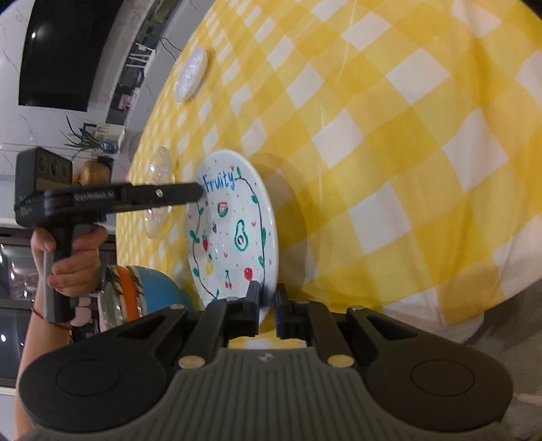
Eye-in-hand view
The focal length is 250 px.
[INFO] measured depth of the surface at (210, 337) (cm): 6.8
[INFO] farther target (the surface at (282, 24), the surface at (386, 175)): surface at (282, 24)
[INFO] closest to lens, the surface at (312, 58) or the surface at (234, 13): surface at (312, 58)
[INFO] dist the surface at (449, 318) to the surface at (263, 104) (cm): 20.3
[INFO] the surface at (263, 104) z distance from camera (cm): 19.9
[INFO] the surface at (449, 318) z distance from camera (cm): 8.8
